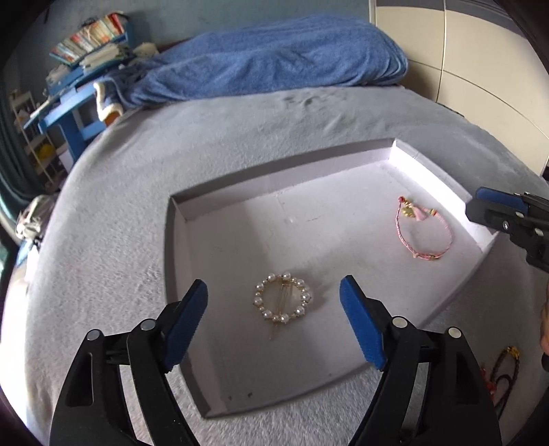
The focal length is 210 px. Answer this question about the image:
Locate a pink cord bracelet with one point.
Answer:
(423, 227)

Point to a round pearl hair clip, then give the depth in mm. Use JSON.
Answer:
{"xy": [283, 302], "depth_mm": 141}

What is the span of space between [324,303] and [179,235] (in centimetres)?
13.4

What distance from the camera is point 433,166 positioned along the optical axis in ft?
0.643

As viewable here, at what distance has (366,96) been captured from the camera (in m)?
0.551

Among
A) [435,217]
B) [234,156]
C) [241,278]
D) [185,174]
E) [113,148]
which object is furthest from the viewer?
[113,148]

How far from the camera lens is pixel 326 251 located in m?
0.173

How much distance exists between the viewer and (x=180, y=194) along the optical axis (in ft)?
0.624

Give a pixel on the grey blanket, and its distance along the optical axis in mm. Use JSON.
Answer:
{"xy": [120, 257], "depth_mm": 182}

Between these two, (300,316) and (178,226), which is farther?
(178,226)

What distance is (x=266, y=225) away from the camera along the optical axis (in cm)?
19.7

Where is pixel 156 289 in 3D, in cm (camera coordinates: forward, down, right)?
(15.9, 5.5, -10.4)

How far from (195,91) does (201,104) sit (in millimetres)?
131

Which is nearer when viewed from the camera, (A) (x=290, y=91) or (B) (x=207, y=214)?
(B) (x=207, y=214)

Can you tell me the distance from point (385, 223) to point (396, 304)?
8.3 centimetres

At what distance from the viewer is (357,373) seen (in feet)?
0.347

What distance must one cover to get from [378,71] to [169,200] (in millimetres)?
933

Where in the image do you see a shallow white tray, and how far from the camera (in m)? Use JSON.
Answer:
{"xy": [240, 185], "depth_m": 0.208}

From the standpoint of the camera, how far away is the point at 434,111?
49.0 cm

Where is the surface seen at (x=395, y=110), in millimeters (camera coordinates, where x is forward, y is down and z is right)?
(456, -325, 336)

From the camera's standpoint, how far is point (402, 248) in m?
0.165

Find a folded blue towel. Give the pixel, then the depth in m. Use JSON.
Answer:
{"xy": [274, 58], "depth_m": 0.627}
